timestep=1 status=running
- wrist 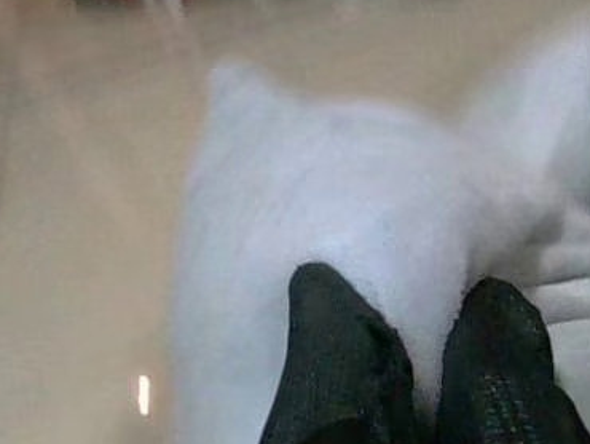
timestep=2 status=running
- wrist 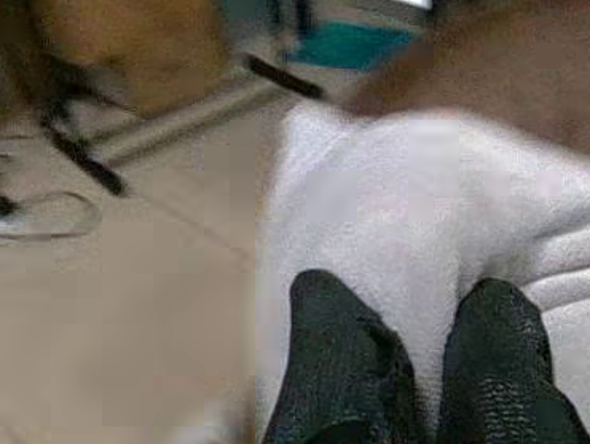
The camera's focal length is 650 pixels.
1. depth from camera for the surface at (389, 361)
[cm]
From the viewpoint of this photo, the surface at (389, 361) is 6.9cm away.
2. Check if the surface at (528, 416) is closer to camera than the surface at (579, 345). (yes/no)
Yes.
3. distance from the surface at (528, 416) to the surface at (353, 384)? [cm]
The 3D distance between the surface at (528, 416) and the surface at (353, 384) comes to 1.8cm.
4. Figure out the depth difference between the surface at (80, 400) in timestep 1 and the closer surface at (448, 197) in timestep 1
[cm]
The camera's distance to the surface at (80, 400) in timestep 1 is greater than its distance to the surface at (448, 197) in timestep 1 by 72.2cm.
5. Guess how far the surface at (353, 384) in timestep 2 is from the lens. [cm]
The surface at (353, 384) in timestep 2 is at a depth of 6.6cm.
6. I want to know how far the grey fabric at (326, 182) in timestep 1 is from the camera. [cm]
The grey fabric at (326, 182) in timestep 1 has a depth from the camera of 11.2cm.
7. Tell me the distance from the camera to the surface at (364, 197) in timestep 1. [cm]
The camera depth at the surface at (364, 197) in timestep 1 is 10.1cm.
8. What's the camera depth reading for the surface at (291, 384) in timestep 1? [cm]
Looking through the camera, the surface at (291, 384) in timestep 1 is about 6.9cm away.
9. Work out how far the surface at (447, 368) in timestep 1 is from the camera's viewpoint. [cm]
The distance between the lens and the surface at (447, 368) in timestep 1 is 7.2cm.
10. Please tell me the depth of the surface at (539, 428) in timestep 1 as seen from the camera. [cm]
The camera depth at the surface at (539, 428) in timestep 1 is 5.9cm.
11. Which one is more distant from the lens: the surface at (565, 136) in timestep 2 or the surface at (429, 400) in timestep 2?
Checking the surface at (565, 136) in timestep 2 against the surface at (429, 400) in timestep 2, the farther from the camera turns out to be the surface at (565, 136) in timestep 2.
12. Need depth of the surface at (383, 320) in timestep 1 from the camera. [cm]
The depth of the surface at (383, 320) in timestep 1 is 7.6cm.
